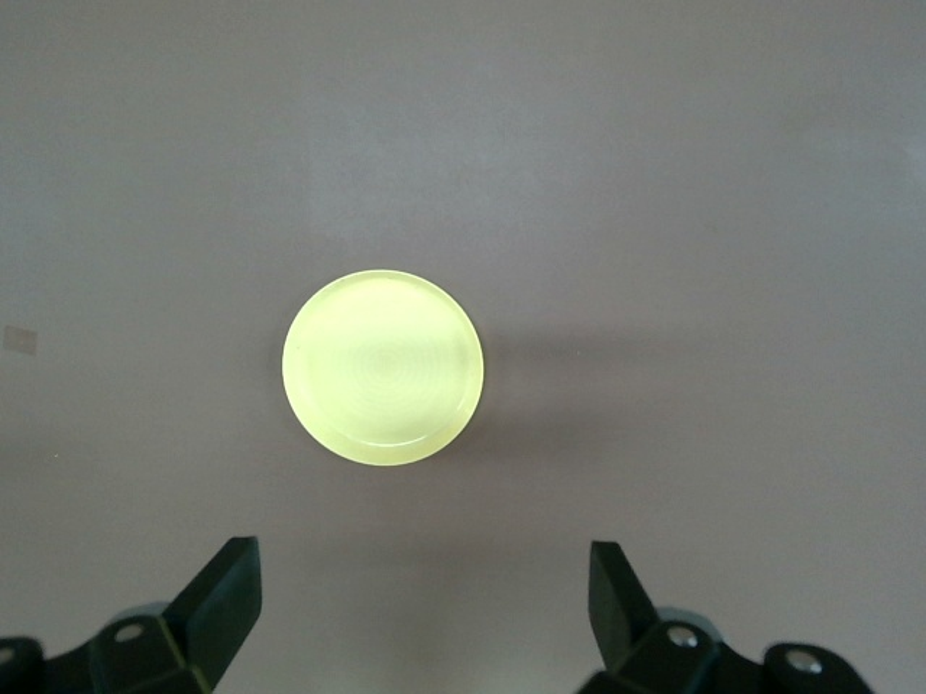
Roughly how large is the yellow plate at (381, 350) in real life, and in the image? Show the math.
Real size ≈ 18.8 cm
Edges: (282, 367), (482, 367)
Size in the image = 482 - 282 = 200 px
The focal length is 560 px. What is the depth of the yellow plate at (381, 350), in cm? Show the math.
Distance from the camera = focal length × real size / size in the image = 560 × 18.8 / 200 = 52.6 cm
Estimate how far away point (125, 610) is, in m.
0.57
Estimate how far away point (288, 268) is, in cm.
51.9
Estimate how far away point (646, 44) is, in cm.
49.2
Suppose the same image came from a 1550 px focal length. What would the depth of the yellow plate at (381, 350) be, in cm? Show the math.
Distance from the camera = focal length × real size / size in the image = 1550 × 18.8 / 200 = 145.7 cm
